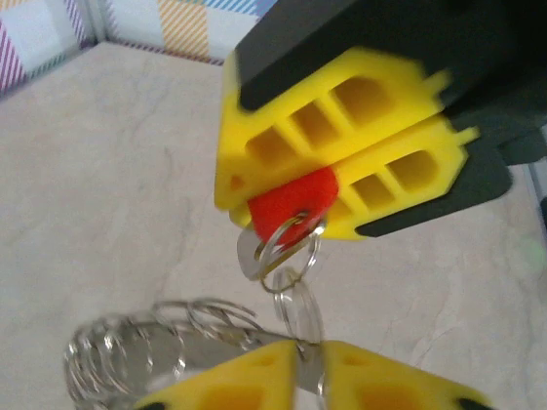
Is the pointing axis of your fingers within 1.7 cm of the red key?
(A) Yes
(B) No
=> B
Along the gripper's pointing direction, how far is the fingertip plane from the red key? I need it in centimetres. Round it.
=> 1 cm
